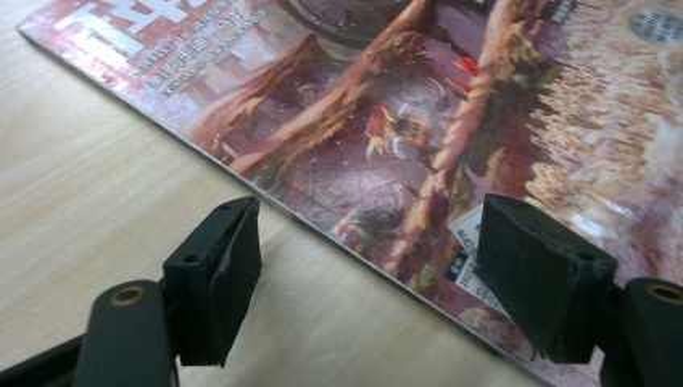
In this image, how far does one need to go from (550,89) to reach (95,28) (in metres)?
0.200

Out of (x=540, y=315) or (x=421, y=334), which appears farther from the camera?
(x=421, y=334)

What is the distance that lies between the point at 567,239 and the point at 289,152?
0.092 m

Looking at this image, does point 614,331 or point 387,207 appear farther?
point 387,207

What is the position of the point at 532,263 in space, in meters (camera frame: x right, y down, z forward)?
(0.040, 0.015, 0.073)

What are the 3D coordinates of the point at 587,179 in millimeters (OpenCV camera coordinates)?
(89, -5, 126)

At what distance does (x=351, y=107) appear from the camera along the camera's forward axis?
138 mm

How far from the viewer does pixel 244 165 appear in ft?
0.417

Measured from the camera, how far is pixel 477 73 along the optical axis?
0.147 metres

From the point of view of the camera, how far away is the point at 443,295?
4.27 inches

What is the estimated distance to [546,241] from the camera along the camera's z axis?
0.070m

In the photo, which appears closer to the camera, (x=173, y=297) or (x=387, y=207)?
(x=173, y=297)

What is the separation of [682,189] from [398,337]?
11.4cm

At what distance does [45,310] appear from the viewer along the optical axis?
103 millimetres

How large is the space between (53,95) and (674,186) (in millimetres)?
237

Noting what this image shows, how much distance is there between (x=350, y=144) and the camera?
0.132m

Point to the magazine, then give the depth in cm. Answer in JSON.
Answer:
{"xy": [418, 121], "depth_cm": 13.6}

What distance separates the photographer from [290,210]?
0.394 feet
